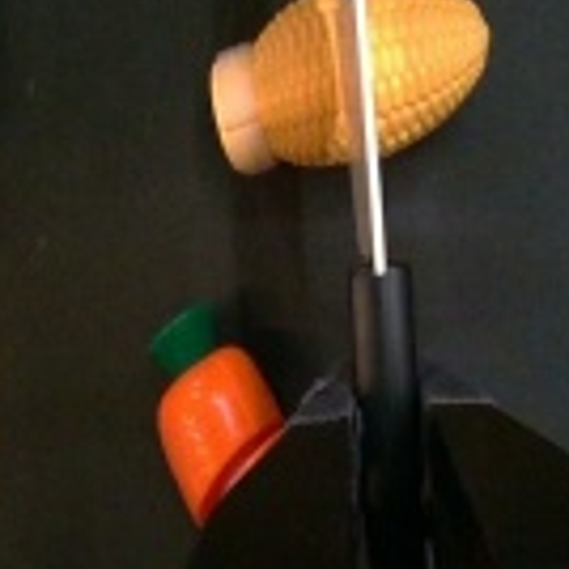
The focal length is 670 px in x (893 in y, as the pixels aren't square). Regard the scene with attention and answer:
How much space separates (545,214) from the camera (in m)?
0.202

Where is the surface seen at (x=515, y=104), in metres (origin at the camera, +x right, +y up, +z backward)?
(0.072, 0.042, -0.203)

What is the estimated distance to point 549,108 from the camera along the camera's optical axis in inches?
7.93

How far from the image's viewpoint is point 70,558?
229 mm

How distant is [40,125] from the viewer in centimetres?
22.5

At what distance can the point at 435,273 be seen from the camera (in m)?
0.208

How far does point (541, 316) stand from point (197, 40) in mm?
127

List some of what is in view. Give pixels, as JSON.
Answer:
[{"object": "corn", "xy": [422, 61]}]

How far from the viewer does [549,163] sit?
202mm

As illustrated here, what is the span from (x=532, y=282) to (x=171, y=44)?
127 millimetres

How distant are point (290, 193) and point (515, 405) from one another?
8.8 centimetres

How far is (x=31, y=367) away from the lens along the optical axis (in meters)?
0.229

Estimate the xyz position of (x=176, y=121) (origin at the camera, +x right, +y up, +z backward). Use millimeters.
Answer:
(-34, 39, -218)

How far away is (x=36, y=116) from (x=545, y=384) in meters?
0.175

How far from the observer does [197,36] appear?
0.216 m
